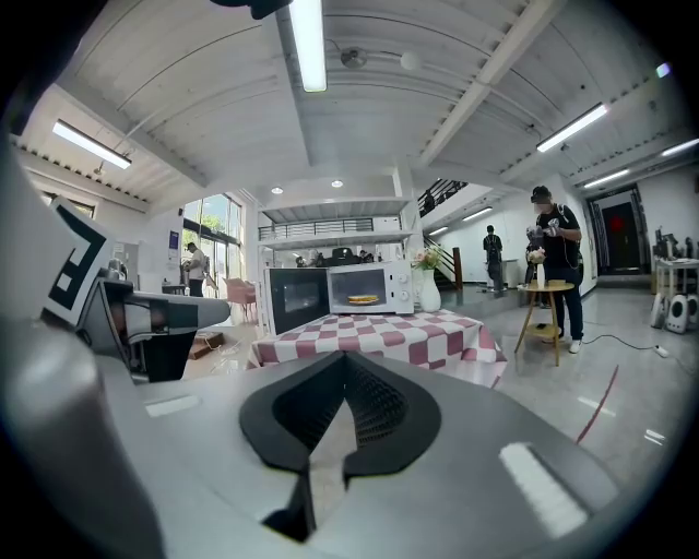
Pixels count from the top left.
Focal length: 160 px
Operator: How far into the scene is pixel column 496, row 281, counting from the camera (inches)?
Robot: about 128in
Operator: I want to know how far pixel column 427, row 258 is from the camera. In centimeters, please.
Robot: about 71cm
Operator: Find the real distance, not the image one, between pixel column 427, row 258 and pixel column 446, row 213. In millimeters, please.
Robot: about 4840mm
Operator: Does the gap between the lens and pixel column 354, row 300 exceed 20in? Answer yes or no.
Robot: yes
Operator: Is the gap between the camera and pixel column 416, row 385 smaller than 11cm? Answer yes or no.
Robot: yes
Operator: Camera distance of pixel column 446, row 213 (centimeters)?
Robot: about 442cm
